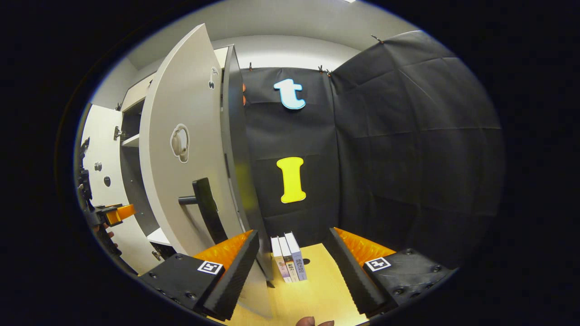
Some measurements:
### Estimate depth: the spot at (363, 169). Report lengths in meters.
0.823 meters

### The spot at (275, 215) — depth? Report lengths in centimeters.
93.8 centimeters

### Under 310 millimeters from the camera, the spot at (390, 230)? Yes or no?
no

